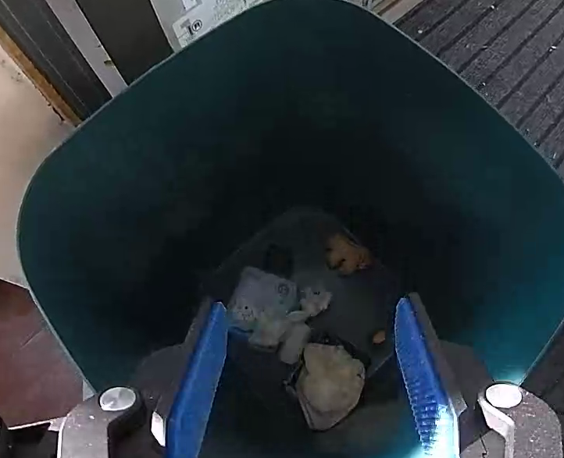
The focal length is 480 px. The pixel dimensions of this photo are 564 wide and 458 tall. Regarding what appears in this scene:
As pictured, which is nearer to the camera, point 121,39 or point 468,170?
point 468,170

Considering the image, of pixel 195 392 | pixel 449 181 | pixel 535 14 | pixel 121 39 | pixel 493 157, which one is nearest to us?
pixel 195 392

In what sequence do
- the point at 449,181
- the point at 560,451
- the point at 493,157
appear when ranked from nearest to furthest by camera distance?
1. the point at 560,451
2. the point at 493,157
3. the point at 449,181

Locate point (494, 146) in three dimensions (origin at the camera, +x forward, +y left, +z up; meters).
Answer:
(0.225, -0.108, 0.041)

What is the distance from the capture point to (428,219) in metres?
0.333

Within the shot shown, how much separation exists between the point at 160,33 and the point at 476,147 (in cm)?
24.8

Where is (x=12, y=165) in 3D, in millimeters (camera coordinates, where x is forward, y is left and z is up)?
(277, 178, 37)

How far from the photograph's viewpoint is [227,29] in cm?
23.3

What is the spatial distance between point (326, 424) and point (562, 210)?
0.285 meters

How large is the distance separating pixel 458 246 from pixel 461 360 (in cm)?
23.7

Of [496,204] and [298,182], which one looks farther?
[298,182]

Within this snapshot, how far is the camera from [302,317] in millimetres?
440

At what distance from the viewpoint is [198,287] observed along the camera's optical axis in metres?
0.469

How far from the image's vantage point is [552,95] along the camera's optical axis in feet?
1.699

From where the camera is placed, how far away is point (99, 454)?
0.067m

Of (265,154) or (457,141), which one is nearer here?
(457,141)

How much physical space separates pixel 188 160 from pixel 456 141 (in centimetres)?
16.5

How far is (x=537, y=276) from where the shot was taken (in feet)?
0.732

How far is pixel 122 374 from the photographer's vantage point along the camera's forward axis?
0.717 ft

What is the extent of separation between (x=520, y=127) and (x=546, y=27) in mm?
180

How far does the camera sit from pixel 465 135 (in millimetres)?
239

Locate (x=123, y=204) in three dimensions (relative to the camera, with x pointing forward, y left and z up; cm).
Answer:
(28.0, 9.6, 1.4)

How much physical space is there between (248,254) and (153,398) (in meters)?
0.398
